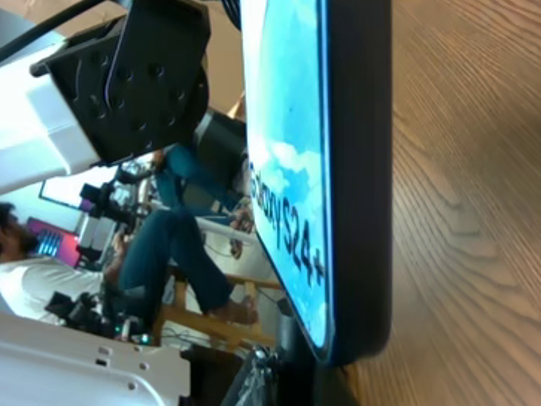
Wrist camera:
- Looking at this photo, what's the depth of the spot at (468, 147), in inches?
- About 16.9 inches
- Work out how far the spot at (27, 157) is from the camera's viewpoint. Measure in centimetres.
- About 24.3 centimetres
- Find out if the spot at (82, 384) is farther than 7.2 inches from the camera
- Yep
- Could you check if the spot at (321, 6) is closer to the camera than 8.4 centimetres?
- Yep
